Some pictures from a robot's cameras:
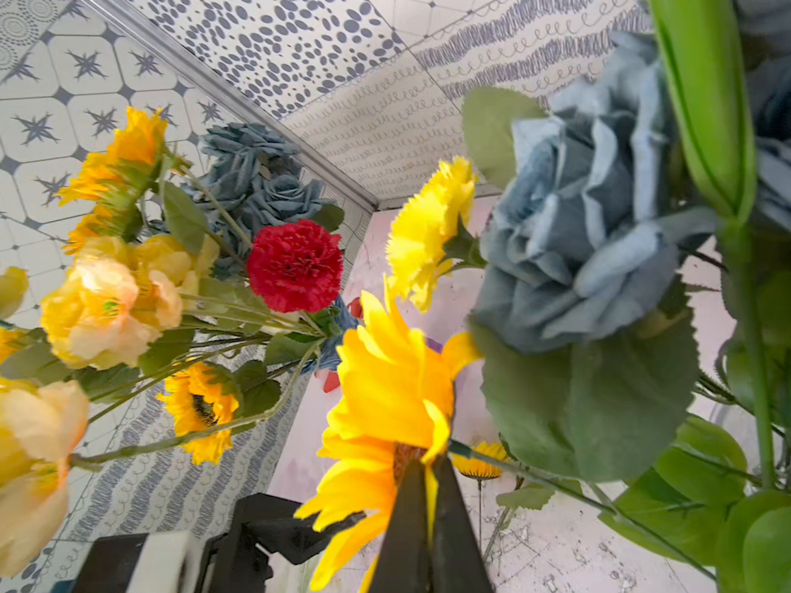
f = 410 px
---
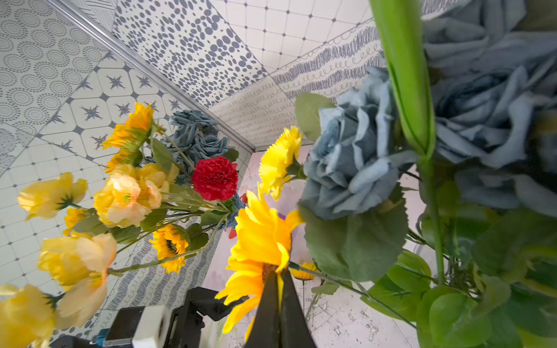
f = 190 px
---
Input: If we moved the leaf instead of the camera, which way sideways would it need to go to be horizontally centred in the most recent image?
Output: right
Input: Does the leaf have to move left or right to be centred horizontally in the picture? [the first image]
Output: right
